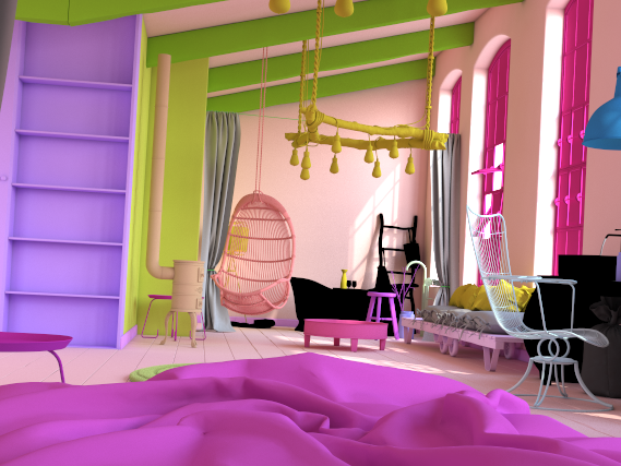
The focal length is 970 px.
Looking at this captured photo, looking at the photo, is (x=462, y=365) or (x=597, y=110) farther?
(x=462, y=365)

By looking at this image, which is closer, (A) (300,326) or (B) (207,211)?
(B) (207,211)

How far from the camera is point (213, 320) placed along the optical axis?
1193 cm

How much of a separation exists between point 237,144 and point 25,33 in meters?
3.97

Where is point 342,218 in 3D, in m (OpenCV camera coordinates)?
(0.47, -0.21, 14.34)

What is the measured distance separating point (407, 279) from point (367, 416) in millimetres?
12429

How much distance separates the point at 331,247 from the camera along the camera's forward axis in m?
14.3

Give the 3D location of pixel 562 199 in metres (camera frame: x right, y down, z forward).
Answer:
(2.51, -0.34, 9.56)

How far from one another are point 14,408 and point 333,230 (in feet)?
40.6

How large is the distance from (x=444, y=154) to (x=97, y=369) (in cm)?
694

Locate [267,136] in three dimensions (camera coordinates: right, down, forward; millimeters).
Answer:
(-622, -1409, 14269)

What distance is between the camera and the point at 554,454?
4.72 feet

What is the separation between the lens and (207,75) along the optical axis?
431 inches

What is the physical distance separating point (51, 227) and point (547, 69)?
200 inches

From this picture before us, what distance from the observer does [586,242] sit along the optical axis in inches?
329

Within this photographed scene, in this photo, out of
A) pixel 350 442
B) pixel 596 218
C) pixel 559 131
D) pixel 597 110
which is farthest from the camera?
pixel 559 131

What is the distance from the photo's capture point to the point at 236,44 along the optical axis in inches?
394

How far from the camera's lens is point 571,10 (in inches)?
380

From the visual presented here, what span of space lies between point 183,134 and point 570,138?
166 inches

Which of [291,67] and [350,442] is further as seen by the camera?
[291,67]

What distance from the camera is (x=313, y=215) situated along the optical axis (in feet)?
46.9

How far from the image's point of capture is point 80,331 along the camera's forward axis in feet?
28.7

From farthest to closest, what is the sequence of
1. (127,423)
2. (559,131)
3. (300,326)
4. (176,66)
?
(300,326) > (176,66) > (559,131) > (127,423)
